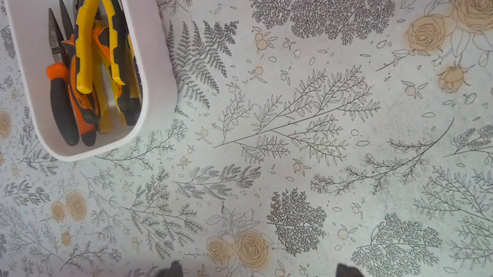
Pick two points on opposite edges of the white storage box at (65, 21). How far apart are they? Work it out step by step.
Actual span ≈ 16.5 cm
Opposite edges: (12, 34), (155, 0)
Span in the image = √((155 - 12)² + (34 - 0)²) = 147 px
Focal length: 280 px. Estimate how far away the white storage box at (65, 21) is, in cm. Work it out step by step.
Depth = focal length · actual span / span in the image = 280 · 16.5 / 147 = 31.4 cm
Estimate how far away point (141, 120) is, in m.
0.258
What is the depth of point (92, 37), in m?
0.304
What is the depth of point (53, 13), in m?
0.341
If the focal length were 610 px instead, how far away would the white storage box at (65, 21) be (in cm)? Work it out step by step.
Depth = focal length · actual span / span in the image = 610 · 16.5 / 147 = 68.5 cm
